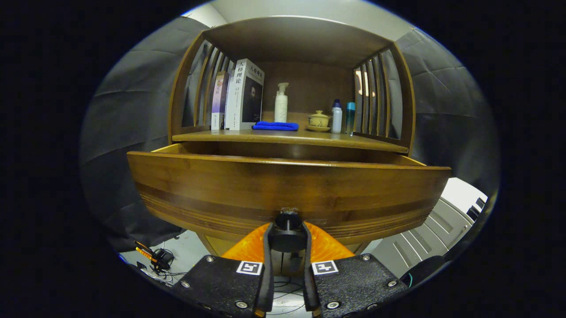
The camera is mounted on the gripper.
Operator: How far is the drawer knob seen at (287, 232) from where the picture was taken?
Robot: 11.3 cm
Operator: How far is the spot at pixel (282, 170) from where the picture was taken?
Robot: 13.0 cm
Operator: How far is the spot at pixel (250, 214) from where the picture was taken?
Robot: 14.7 cm
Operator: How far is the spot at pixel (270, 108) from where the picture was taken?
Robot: 53.4 cm
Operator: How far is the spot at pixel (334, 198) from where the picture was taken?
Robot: 13.7 cm
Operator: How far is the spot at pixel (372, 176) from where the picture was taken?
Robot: 12.9 cm
